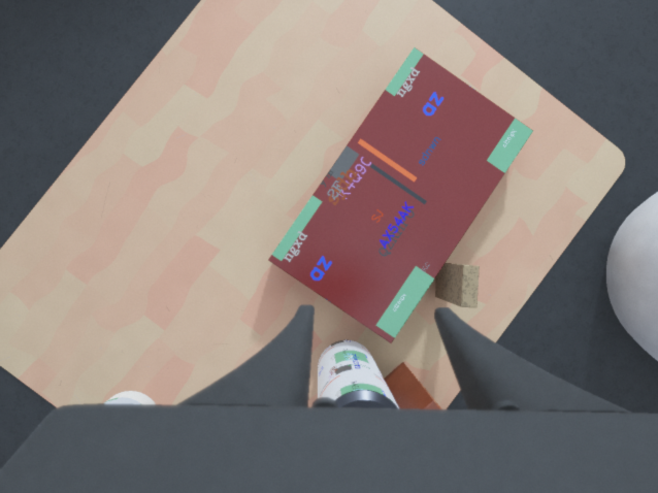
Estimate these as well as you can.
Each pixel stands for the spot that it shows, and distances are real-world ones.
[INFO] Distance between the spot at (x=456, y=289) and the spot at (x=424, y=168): 10.5 centimeters
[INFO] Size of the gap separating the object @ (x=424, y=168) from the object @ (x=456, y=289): 0.5 centimeters
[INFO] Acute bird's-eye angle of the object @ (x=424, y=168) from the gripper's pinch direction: 57°
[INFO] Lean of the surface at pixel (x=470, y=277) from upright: 90°
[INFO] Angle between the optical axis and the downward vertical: 2°
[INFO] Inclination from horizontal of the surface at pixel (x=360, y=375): 90°
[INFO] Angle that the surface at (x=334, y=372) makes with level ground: 90°
